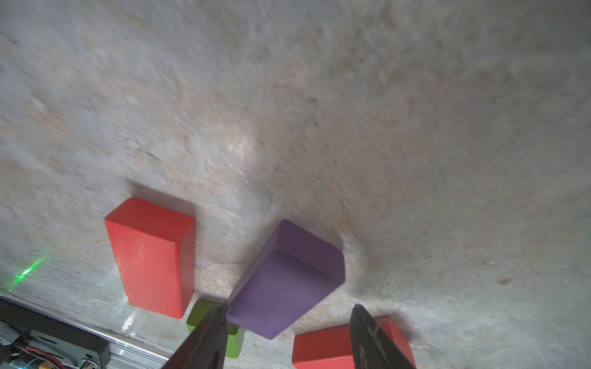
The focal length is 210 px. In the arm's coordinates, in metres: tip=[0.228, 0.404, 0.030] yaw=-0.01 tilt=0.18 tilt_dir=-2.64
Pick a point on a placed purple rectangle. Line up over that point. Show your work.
Placed purple rectangle: pixel (296, 271)
Where the gripper would land: (288, 311)
Gap right in the picture ≈ 0.003 m
Gap up in the picture ≈ 0.029 m
Picture right, in the arm's axes = (cos(yaw), sin(yaw)) = (cos(-0.01), sin(-0.01)) = (1.000, -0.010)
Picture up, in the arm's axes = (-sin(yaw), cos(yaw)) = (0.010, 1.000)
Move = gap right · picture right + gap up · picture up = 0.003 · (1.000, -0.010) + 0.029 · (0.010, 1.000) = (0.003, 0.029) m
Target = tip + move = (0.228, 0.404) + (0.003, 0.029) = (0.231, 0.433) m
Distance to move = √(0.003² + 0.029²) = 0.029 m
Already lined up (within 0.02 m)? 0.029 ≥ 0.02, so no
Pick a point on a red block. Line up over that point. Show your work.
Red block: pixel (150, 232)
Where the gripper would land: (288, 311)
Gap right in the picture ≈ -0.055 m
Gap up in the picture ≈ 0.037 m
Picture right, in the arm's axes = (cos(yaw), sin(yaw)) = (cos(-0.01), sin(-0.01)) = (1.000, -0.010)
Picture up, in the arm's axes = (-sin(yaw), cos(yaw)) = (0.010, 1.000)
Move = gap right · picture right + gap up · picture up = -0.055 · (1.000, -0.010) + 0.037 · (0.010, 1.000) = (-0.055, 0.038) m
Target = tip + move = (0.228, 0.404) + (-0.055, 0.038) = (0.173, 0.442) m
Distance to move = √((-0.055)² + 0.038²) = 0.067 m
Already lined up (within 0.02 m)? 0.067 ≥ 0.02, so no
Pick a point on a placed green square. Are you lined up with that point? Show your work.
Placed green square: pixel (204, 305)
Where the gripper would land: (288, 311)
Gap right in the picture ≈ -0.052 m
Gap up in the picture ≈ -0.025 m, ignoring height (the point only appears above the landing spot because of the viewpoint)
Picture right, in the arm's axes = (cos(yaw), sin(yaw)) = (cos(-0.01), sin(-0.01)) = (1.000, -0.010)
Picture up, in the arm's axes = (-sin(yaw), cos(yaw)) = (0.010, 1.000)
Move = gap right · picture right + gap up · picture up = -0.052 · (1.000, -0.010) + (-0.025) · (0.010, 1.000) = (-0.052, -0.024) m
Target = tip + move = (0.228, 0.404) + (-0.052, -0.024) = (0.176, 0.380) m
Distance to move = √((-0.052)² + (-0.024)²) = 0.057 m
Lined up (within 0.02 m)? 0.057 ≥ 0.02, so no
